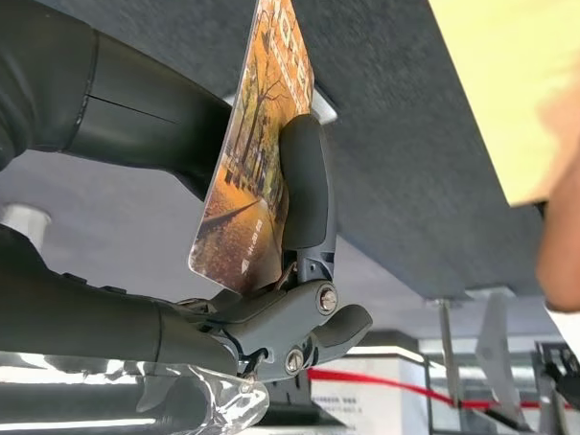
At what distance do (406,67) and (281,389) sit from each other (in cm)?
100.7

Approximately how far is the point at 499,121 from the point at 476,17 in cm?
12.0

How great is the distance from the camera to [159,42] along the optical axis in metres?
1.280

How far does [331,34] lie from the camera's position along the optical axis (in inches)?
47.10

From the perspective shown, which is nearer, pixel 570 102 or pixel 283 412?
pixel 570 102

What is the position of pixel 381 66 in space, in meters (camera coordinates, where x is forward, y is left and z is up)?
(1.289, -0.282, 0.469)

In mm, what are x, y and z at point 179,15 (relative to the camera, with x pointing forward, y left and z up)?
(1180, 318, 582)

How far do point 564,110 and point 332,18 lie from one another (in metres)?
0.918

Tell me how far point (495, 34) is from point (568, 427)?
1.812 meters

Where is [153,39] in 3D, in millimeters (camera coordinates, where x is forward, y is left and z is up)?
(1271, 423, 553)

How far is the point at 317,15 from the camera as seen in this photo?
113.7 cm

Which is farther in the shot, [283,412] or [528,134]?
[283,412]

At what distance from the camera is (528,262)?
273.1cm

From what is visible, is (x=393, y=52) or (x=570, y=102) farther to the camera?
(x=393, y=52)

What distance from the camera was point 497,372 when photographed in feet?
9.814

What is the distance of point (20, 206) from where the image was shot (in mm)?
2372

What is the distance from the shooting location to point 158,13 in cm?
118.2

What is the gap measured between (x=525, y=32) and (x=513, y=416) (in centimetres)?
322.2

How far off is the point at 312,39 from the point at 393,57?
0.254m

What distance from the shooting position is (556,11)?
0.902 feet

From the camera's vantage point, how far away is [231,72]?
1367 millimetres
